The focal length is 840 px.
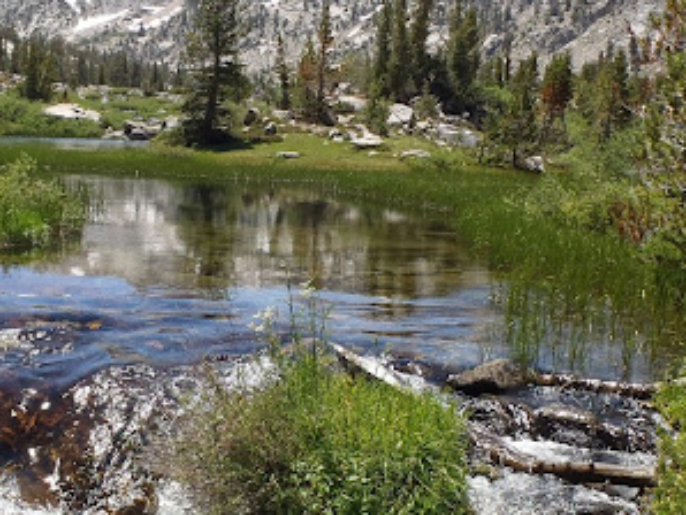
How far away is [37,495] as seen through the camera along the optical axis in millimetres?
7908

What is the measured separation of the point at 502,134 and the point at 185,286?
1554 inches

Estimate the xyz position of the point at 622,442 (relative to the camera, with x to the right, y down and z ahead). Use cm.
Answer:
(286, 191, 872)

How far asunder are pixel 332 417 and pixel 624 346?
6.32 meters

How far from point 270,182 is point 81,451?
37129 mm

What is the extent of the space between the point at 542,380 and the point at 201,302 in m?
7.12

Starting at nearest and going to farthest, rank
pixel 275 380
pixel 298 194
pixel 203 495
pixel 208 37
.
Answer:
pixel 203 495 → pixel 275 380 → pixel 298 194 → pixel 208 37

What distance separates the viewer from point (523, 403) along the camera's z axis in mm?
9776

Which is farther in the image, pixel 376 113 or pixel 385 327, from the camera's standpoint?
pixel 376 113

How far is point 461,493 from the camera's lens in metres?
6.52

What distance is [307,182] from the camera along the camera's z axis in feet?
149

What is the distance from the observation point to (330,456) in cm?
654

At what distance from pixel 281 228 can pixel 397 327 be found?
14114mm

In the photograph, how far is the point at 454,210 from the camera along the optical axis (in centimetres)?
3351

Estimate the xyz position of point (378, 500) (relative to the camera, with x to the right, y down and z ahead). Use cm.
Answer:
(26, 182, 623)

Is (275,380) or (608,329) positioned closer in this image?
(275,380)

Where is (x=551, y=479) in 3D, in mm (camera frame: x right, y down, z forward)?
(1783, 1916, 7240)

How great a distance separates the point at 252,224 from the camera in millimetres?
28362

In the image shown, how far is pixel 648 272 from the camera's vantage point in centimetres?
1626

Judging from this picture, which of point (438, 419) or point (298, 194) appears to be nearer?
point (438, 419)

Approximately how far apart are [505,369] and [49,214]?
1782cm

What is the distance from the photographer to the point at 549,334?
1301 cm

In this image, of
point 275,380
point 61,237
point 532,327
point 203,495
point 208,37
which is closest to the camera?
point 203,495
